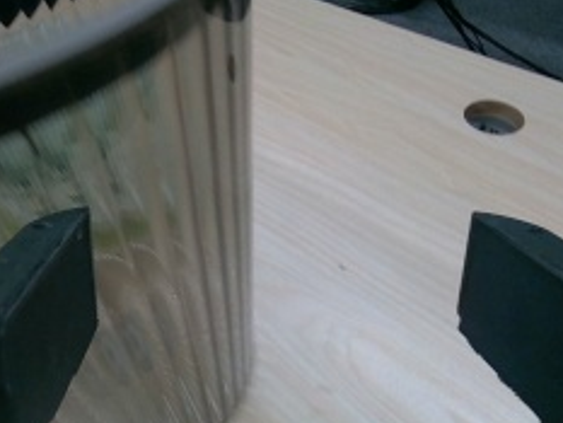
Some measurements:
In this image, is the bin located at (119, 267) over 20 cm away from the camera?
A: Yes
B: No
B
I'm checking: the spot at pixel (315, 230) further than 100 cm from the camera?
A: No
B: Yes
A
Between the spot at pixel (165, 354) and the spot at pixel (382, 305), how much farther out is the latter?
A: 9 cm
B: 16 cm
B
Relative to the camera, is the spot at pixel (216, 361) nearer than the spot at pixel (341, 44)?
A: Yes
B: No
A
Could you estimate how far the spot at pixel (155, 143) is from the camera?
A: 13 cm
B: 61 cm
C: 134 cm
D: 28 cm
A
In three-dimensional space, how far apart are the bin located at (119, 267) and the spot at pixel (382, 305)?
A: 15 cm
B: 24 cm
B
